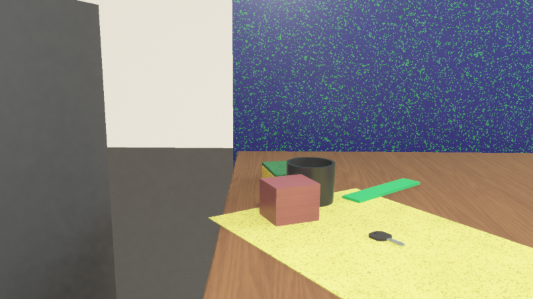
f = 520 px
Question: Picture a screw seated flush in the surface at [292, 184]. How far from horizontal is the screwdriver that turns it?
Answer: 88°

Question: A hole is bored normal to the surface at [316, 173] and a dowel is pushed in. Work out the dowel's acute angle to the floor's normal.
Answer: 90°

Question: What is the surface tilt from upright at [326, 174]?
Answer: 0°

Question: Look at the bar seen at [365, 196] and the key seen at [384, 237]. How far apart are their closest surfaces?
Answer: 0.126 m

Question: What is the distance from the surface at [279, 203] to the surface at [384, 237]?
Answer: 0.140 m

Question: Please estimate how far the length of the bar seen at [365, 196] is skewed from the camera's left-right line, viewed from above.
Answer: 42°

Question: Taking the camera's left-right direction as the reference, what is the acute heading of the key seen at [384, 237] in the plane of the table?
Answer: 54°

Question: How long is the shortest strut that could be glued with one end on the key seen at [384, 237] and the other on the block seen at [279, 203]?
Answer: 0.080 m

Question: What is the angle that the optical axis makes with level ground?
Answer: 12°

